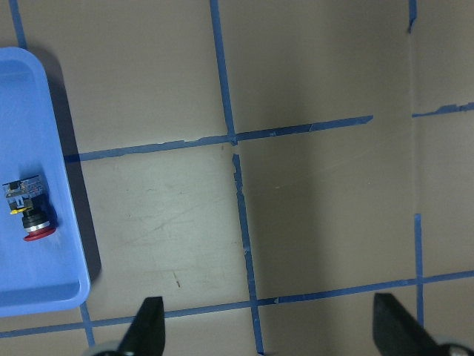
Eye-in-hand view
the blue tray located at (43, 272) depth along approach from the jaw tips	30.1 centimetres
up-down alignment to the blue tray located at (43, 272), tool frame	10.6 centimetres down
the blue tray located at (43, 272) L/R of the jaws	Left
